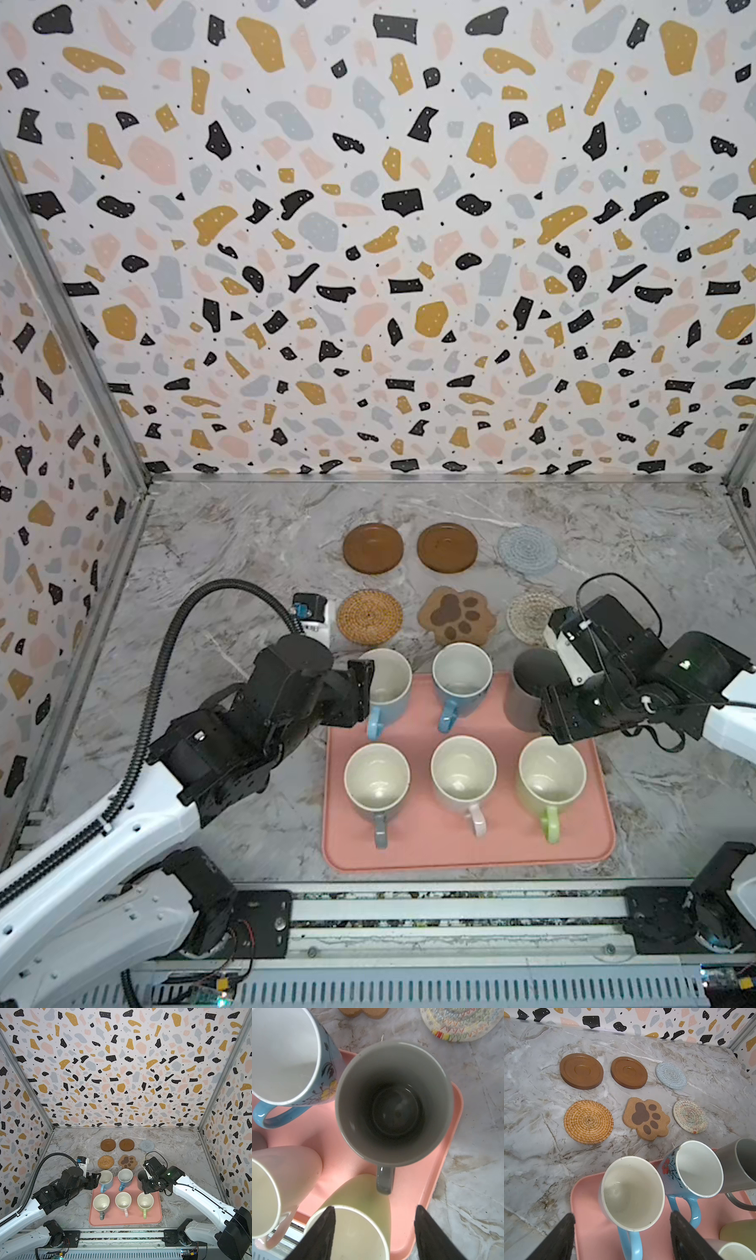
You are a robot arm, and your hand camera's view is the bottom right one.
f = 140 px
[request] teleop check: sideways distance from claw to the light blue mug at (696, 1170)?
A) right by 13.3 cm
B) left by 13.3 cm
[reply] A
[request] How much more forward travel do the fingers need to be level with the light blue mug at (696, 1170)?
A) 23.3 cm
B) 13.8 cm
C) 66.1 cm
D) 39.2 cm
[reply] B
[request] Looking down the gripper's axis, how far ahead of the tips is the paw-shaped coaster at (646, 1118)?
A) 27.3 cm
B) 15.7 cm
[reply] A
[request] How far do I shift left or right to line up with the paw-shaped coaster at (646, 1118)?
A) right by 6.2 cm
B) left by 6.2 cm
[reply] A
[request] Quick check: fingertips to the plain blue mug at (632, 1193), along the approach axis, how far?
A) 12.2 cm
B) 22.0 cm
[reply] A
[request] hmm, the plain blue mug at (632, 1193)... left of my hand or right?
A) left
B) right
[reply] B
